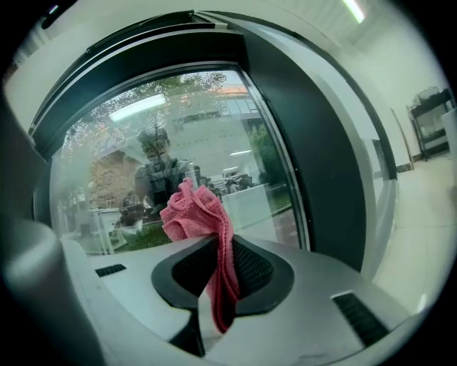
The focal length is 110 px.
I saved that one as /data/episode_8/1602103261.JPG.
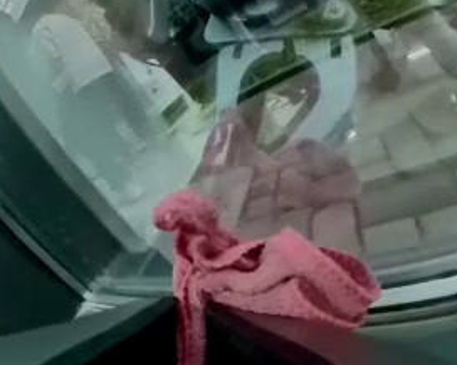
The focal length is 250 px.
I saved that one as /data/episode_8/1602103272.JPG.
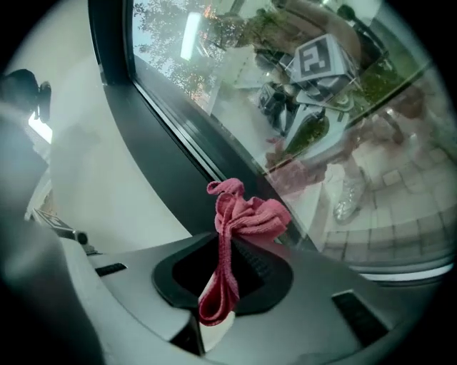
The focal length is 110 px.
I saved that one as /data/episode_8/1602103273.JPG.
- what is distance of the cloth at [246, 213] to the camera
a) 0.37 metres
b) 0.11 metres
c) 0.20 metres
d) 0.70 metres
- b
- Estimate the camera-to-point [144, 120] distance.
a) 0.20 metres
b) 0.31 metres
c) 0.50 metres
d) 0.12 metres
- a
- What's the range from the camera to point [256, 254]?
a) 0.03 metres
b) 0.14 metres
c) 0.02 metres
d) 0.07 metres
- d
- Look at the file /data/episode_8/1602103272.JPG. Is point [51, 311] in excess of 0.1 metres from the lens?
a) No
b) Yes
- b
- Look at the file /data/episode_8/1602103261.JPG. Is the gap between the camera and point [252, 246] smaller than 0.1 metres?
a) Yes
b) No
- a
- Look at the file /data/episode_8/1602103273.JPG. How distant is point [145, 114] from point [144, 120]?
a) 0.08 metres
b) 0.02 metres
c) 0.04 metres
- b
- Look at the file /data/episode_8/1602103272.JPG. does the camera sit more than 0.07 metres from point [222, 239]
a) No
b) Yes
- b
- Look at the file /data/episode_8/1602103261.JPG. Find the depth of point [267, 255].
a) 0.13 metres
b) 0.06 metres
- b
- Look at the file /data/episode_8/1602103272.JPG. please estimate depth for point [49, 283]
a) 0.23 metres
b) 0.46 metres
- a
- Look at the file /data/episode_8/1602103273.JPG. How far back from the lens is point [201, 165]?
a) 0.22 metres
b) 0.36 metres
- a
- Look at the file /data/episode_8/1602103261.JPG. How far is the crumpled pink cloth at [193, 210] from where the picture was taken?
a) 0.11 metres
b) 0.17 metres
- a
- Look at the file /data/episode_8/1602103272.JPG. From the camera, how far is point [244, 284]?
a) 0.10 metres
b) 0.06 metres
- a
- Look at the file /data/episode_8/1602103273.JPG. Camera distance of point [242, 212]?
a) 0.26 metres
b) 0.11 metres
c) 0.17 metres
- b
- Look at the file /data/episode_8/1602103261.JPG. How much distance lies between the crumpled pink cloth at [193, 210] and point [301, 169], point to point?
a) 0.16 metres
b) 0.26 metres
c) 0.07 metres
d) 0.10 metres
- a
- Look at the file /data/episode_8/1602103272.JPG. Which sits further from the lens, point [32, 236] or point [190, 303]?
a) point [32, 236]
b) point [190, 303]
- a
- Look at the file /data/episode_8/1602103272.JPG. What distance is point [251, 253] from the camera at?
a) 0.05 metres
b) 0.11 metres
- b
